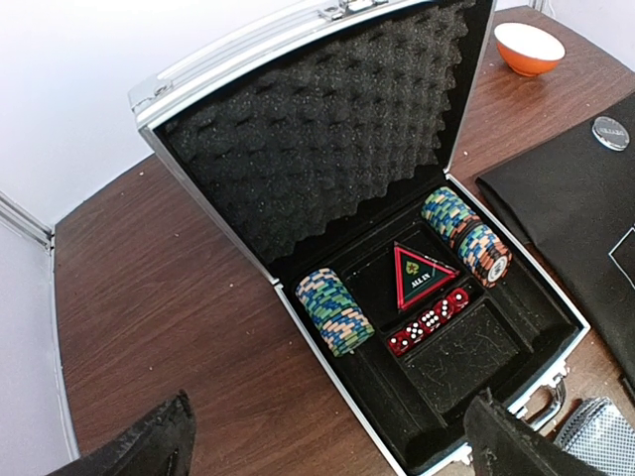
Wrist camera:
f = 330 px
With respect to the gripper tips, the lateral displacement of the red triangle marker is 3.3 inches right.
The remaining forward travel before the fingers are even with the red triangle marker is 7.8 inches.
